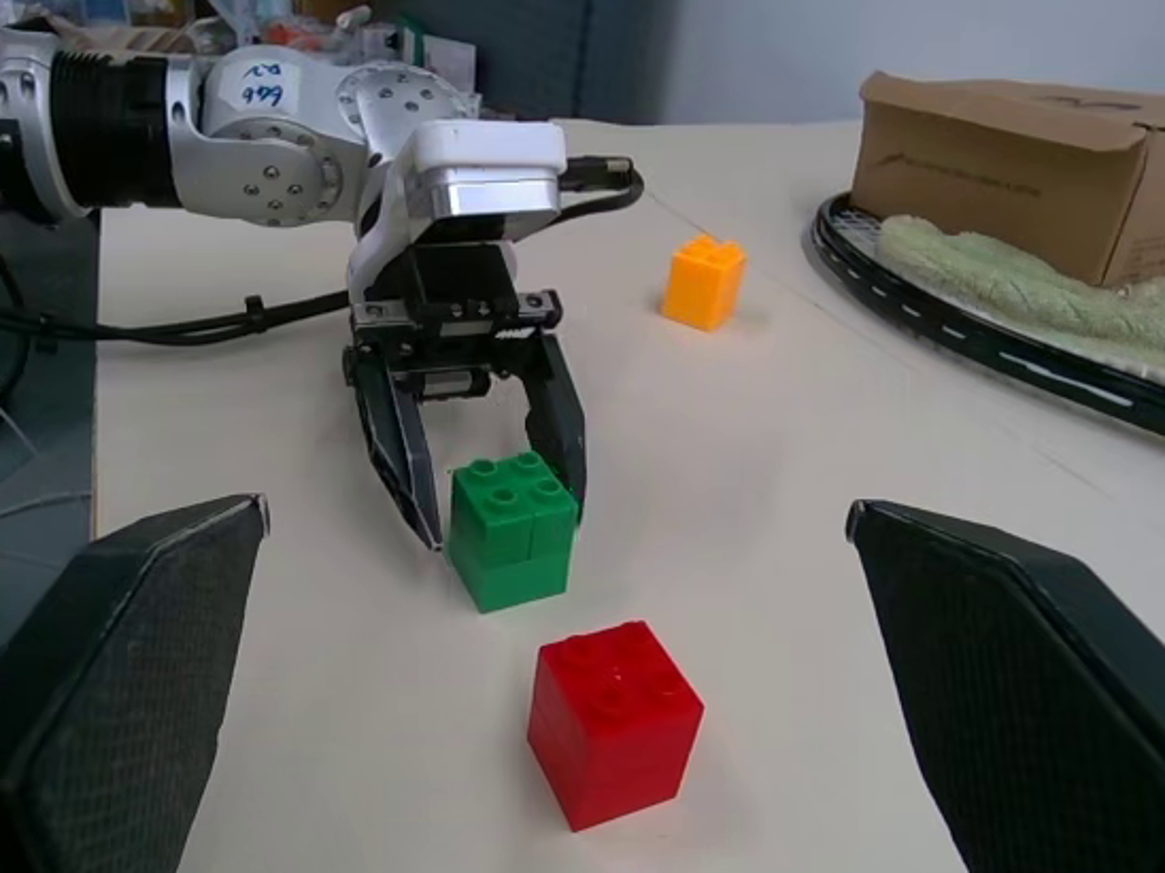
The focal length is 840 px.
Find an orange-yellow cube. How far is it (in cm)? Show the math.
Location: (704, 270)
Edges: (694, 325), (715, 241)
Size in pixels = √((715 - 694)² + (325 - 241)²) = 87 px
Physical size ≈ 4.8 cm
Depth = focal length × physical size / size in pixels = 840 × 4.8 / 87 = 46.3 cm
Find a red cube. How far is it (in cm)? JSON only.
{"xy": [615, 716], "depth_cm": 19.3}
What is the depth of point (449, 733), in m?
0.229
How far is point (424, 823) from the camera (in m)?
0.206
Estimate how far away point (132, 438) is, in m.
0.329
